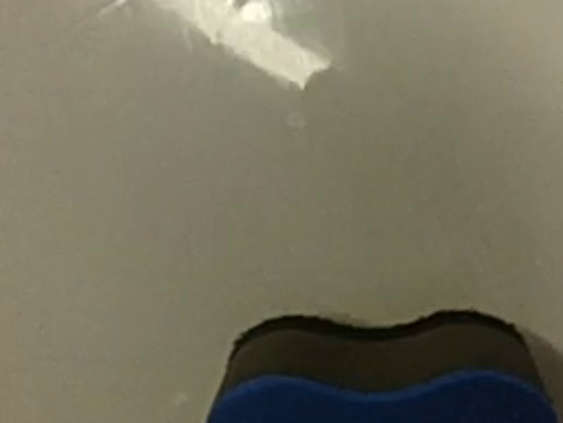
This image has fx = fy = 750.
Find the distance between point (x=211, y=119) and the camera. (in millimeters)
Around 102mm.
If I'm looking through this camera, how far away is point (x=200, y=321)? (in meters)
Around 0.105m.
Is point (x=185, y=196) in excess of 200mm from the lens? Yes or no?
No.
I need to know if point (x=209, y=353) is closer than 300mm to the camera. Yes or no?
Yes.
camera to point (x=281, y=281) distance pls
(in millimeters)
Around 103mm.
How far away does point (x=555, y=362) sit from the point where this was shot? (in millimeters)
Around 99mm.
